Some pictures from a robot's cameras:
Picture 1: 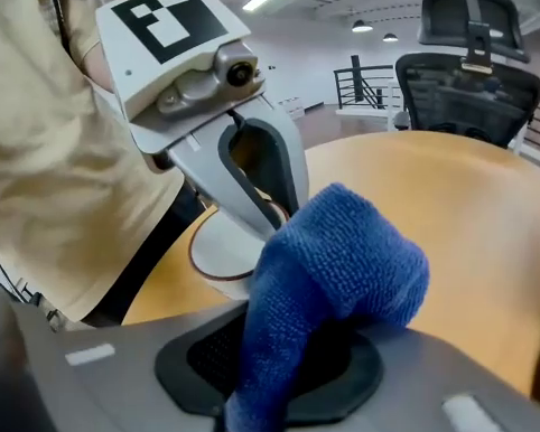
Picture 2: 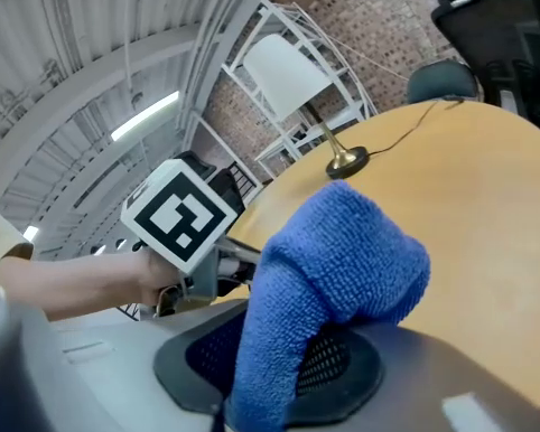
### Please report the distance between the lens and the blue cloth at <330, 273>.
62 mm.

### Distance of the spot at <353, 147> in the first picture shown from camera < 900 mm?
Yep.

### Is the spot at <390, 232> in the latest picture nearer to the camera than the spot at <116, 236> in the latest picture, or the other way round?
The spot at <390, 232> in the latest picture.

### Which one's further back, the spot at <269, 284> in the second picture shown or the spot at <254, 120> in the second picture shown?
The spot at <254, 120> in the second picture shown.

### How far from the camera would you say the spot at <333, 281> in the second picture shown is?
63 mm.

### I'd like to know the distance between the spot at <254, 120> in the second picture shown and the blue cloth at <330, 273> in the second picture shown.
3380 mm.

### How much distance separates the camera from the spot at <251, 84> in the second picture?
2290 mm.

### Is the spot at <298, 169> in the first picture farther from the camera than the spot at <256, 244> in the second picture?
Nope.

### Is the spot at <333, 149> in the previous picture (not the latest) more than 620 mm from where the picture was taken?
Nope.

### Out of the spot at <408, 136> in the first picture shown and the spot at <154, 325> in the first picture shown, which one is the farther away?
The spot at <408, 136> in the first picture shown.

